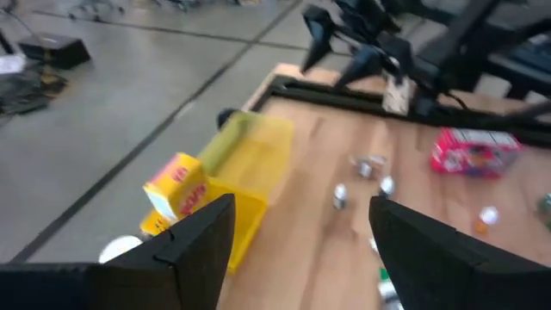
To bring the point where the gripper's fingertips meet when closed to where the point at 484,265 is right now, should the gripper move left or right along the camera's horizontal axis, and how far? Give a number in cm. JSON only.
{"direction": "right", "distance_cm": 3.3}

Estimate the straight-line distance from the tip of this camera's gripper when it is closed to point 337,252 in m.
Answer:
0.341

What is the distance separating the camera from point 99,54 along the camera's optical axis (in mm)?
2888

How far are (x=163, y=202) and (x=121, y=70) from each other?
2.800m

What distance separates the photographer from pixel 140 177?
5.540 feet

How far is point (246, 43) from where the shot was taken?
9.941 ft

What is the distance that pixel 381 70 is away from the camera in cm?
40.5

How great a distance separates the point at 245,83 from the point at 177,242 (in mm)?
2460

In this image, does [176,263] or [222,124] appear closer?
[176,263]

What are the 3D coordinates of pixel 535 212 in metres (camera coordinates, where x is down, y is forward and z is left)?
(0.091, 0.458, -0.428)

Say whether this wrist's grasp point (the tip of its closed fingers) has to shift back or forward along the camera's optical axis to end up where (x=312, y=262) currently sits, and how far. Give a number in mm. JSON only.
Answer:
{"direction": "forward", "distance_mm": 298}

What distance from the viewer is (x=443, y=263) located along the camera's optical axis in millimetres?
66

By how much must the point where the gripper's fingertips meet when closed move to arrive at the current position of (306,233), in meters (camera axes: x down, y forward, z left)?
(0.101, 0.331, -0.036)

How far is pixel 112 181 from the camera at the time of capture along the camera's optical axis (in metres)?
1.677

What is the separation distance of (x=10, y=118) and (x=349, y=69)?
280.0 cm

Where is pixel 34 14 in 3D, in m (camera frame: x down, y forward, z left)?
(-1.921, 3.708, 3.271)

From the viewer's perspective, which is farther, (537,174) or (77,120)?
(77,120)

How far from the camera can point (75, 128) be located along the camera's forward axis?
2.045 meters

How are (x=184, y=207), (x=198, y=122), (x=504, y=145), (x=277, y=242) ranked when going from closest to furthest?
(x=184, y=207)
(x=277, y=242)
(x=504, y=145)
(x=198, y=122)

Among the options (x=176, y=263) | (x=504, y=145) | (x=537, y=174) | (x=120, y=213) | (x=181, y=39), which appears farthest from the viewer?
(x=181, y=39)

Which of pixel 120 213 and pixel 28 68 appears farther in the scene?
pixel 28 68

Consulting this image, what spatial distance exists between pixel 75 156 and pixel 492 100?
220.8 cm

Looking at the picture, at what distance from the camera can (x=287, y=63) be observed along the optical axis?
8.800 ft

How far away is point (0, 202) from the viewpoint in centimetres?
158.0

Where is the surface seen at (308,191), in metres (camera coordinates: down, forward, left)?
(0.061, 0.502, -0.055)

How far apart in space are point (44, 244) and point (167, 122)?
3.381ft

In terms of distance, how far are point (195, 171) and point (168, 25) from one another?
368.0 cm
